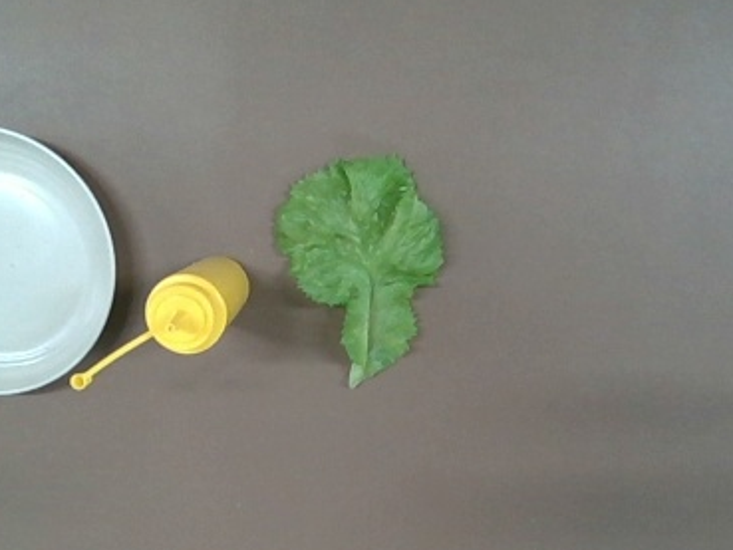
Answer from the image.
Check whether the width of the lettuce leaf at (354, 229) is under 5.5 cm.
a) No
b) Yes
a) No
how far is the lettuce leaf at (354, 229) from the yellow squeeze bottle at (191, 306) in real life
a) 27 cm
b) 17 cm
c) 7 cm
d) 11 cm
b) 17 cm
Work out which of the lettuce leaf at (354, 229) and the yellow squeeze bottle at (191, 306) is closer to the camera.
a) the yellow squeeze bottle
b) the lettuce leaf
a) the yellow squeeze bottle
